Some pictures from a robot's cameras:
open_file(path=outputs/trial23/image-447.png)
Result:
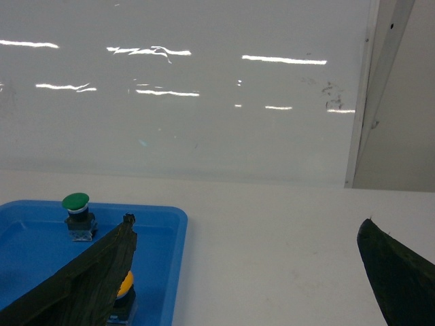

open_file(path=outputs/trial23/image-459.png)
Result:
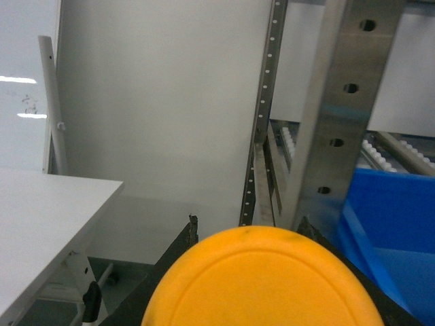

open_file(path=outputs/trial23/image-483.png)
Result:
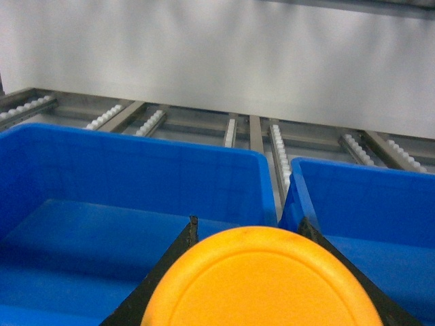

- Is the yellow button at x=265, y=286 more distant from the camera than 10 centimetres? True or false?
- False
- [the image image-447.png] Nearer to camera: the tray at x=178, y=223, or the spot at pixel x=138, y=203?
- The tray at x=178, y=223
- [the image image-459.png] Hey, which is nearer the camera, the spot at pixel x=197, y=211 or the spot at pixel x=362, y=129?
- The spot at pixel x=362, y=129
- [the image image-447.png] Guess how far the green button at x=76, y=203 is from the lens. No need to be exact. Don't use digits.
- Forty centimetres
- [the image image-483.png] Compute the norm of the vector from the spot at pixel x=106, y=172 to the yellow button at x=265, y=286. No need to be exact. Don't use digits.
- Forty-seven centimetres
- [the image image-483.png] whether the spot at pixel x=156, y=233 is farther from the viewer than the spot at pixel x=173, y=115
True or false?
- False
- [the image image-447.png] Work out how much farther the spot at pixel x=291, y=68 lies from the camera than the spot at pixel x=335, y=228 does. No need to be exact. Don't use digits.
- Nine centimetres
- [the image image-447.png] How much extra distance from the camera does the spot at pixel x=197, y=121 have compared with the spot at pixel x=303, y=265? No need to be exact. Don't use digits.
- Eighteen centimetres
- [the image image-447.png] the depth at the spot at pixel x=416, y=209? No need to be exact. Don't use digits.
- Fifty-seven centimetres
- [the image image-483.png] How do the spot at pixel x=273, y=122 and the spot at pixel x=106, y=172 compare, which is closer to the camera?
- The spot at pixel x=106, y=172
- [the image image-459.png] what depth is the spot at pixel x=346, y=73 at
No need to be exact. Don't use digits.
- Twenty-three centimetres
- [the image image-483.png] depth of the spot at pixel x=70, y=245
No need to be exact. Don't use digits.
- Forty-six centimetres
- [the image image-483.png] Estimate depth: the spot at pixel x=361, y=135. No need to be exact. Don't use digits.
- One hundred six centimetres
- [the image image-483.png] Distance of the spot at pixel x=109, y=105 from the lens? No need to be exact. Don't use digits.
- One hundred eight centimetres
